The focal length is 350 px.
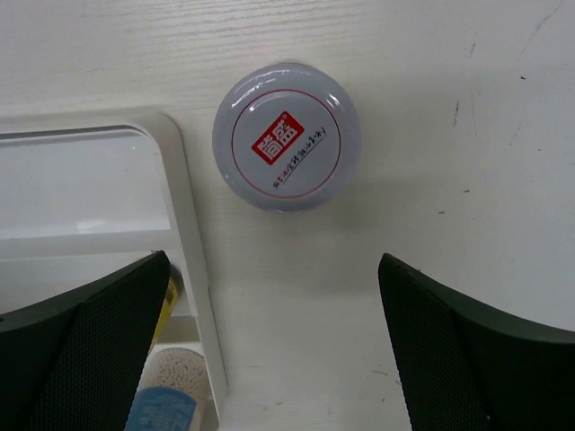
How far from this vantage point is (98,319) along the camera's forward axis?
95 millimetres

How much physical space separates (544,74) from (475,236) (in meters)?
0.11

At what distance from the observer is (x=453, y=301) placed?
0.09 m

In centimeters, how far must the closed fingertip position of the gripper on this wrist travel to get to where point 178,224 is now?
9.3

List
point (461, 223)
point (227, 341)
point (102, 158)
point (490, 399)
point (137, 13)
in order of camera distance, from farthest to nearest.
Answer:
point (227, 341)
point (461, 223)
point (102, 158)
point (137, 13)
point (490, 399)

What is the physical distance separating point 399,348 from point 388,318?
0.01m

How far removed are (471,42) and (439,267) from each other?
157 millimetres

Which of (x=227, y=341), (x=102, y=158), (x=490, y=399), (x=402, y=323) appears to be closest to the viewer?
(x=490, y=399)

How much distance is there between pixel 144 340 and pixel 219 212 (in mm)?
142

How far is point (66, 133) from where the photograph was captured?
19.6 centimetres

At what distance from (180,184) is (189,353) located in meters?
0.16

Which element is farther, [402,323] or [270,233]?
[270,233]

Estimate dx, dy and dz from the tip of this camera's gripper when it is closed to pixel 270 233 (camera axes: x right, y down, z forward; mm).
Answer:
(-6, -8, 114)

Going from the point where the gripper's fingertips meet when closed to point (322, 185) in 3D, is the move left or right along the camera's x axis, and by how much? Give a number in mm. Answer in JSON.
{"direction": "right", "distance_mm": 21}

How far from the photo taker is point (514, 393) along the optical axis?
62mm

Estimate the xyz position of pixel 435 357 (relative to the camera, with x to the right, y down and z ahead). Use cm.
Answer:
(3.9, 3.6, 9.2)

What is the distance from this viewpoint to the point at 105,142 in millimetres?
232

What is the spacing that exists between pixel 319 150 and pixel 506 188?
0.17m

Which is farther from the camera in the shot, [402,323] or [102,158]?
[102,158]

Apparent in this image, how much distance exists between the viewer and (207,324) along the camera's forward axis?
27.5cm

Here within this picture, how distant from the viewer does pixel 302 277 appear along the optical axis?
279 millimetres

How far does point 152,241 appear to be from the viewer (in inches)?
10.36

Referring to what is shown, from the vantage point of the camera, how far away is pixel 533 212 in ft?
0.83

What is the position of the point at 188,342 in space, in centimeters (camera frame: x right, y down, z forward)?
(-8.1, 10.0, 28.7)

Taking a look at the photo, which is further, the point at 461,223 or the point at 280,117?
the point at 461,223

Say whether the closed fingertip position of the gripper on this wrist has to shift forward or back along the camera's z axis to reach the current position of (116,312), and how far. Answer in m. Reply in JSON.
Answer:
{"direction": "back", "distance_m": 0.045}

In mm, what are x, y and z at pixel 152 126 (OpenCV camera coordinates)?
(-78, -54, 200)
